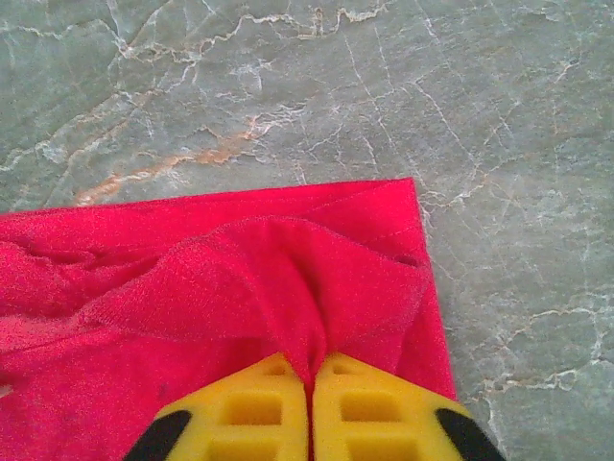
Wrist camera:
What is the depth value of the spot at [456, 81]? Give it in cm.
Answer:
11.9 centimetres
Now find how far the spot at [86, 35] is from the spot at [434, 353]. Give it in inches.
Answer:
6.6 inches
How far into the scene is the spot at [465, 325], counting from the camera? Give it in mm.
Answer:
118 millimetres
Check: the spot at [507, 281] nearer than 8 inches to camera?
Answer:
yes
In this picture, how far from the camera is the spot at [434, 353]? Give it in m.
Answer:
0.113 metres
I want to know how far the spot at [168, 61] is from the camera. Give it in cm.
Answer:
13.5 centimetres
